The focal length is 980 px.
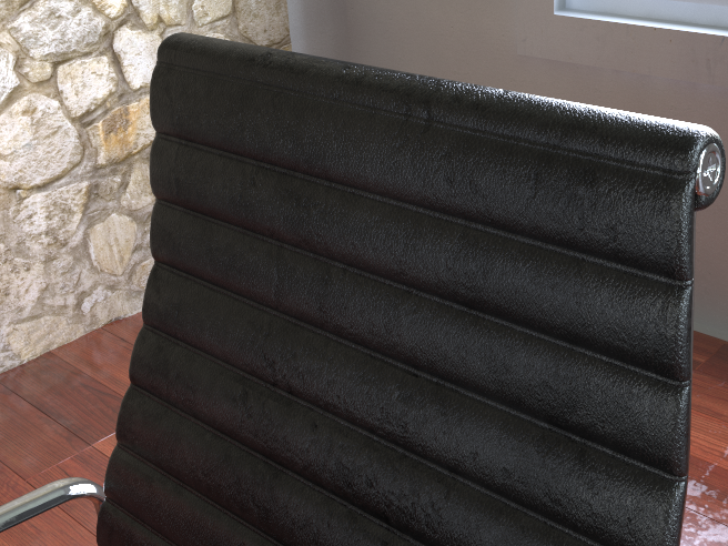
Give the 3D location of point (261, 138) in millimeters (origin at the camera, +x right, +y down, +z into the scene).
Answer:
(-66, -87, 639)

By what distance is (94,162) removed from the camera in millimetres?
2376

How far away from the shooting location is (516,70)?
247 centimetres

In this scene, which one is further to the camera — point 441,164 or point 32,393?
point 32,393

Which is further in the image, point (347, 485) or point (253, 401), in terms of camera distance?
point (253, 401)

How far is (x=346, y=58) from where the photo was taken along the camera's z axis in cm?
288

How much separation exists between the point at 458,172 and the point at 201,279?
27 centimetres

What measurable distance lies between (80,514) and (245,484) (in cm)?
127

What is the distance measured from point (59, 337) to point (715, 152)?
2180mm

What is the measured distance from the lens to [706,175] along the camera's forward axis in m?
0.45

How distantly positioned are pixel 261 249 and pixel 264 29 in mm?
2059

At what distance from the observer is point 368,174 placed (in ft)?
1.90

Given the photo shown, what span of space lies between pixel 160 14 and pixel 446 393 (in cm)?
200

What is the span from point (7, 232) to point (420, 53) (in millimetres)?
1160

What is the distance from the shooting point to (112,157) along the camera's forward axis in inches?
94.7

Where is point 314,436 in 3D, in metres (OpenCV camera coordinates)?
(-0.03, 0.11, 0.66)

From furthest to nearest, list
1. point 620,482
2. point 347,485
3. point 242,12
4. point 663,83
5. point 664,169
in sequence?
point 242,12 → point 663,83 → point 347,485 → point 620,482 → point 664,169

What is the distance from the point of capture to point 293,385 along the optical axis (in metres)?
0.67

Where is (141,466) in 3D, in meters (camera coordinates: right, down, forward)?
(-0.17, 0.15, 0.79)

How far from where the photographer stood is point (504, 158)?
509mm

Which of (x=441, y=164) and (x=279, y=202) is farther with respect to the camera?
(x=279, y=202)

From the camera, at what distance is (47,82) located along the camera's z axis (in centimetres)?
224

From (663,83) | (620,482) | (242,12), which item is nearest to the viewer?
(620,482)
